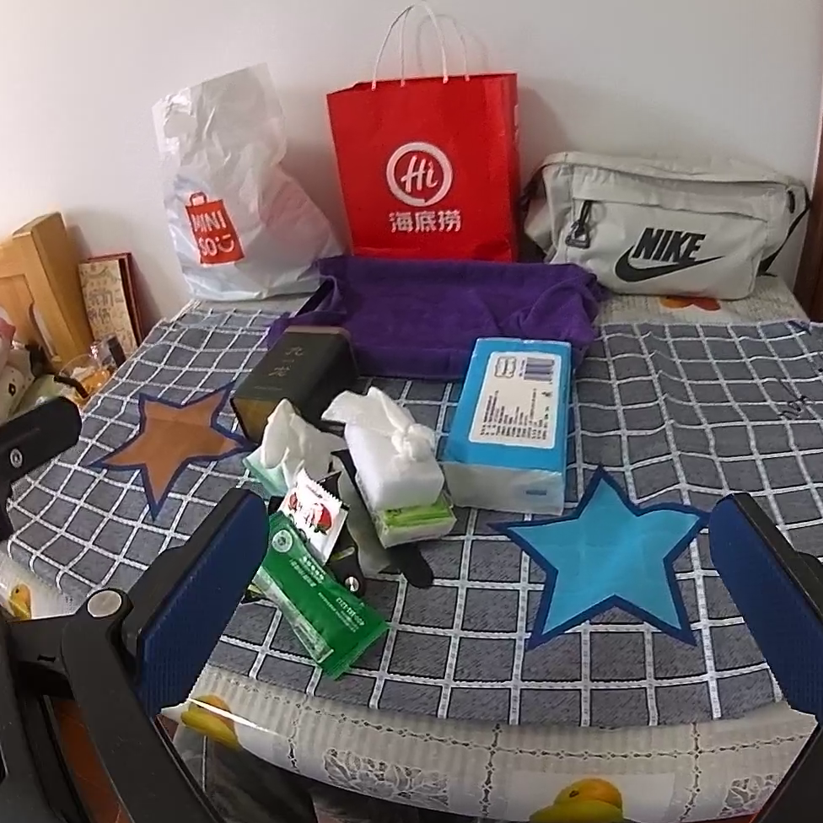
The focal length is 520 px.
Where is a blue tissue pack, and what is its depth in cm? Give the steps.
Location: (504, 454)
Edges: (452, 421), (569, 429)
Size in the image = sqrt((569 - 452)^2 + (429 - 421)^2) = 117 px
Actual size: about 9.1 cm
Distance = focal length * actual size / size in the image = 520 * 9.1 / 117 = 40.4 cm
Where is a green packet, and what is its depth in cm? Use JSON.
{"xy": [336, 625], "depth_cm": 29.8}
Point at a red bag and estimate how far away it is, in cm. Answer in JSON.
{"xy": [429, 168], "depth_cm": 63.0}
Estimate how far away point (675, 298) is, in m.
0.66
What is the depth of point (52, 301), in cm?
81.5
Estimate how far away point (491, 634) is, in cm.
30.9
